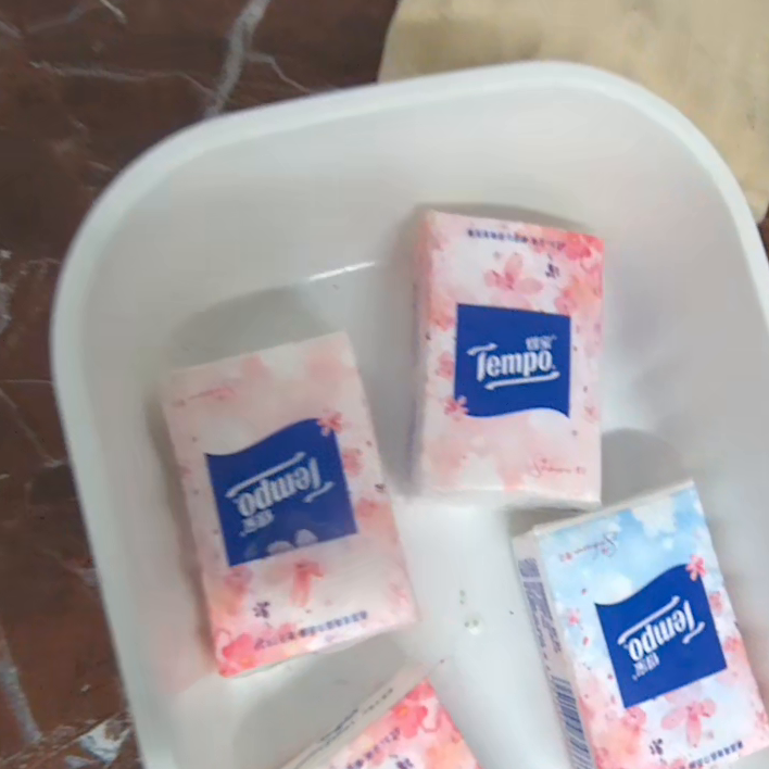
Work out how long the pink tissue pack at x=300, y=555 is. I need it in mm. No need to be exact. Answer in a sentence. I'd say 72 millimeters.
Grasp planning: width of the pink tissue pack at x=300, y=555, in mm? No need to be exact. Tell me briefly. 50 millimeters
